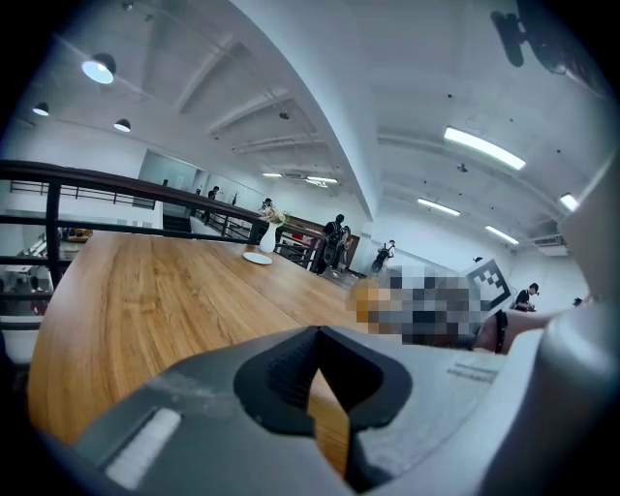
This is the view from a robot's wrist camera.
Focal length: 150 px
The 3D distance between the plate at (x=257, y=257) and pixel (x=318, y=247) comes to 1.6 metres.
Measured from the camera, the plate at (x=257, y=257) is 0.8 metres away.
Pixel (x=344, y=188) sits 5.2 metres from the camera.
Seen from the camera, pixel (x=205, y=231) lies at a depth of 4.0 metres.
Seen from the camera, of pixel (x=356, y=227) and pixel (x=281, y=121) the further one is pixel (x=356, y=227).
Of pixel (x=408, y=240) and pixel (x=318, y=247), the one in front from the camera's view is pixel (x=318, y=247).
In this image, the depth of pixel (x=203, y=229) is roughly 4.1 metres.
The actual distance between pixel (x=344, y=188) and pixel (x=205, y=231) is close to 5.1 metres.
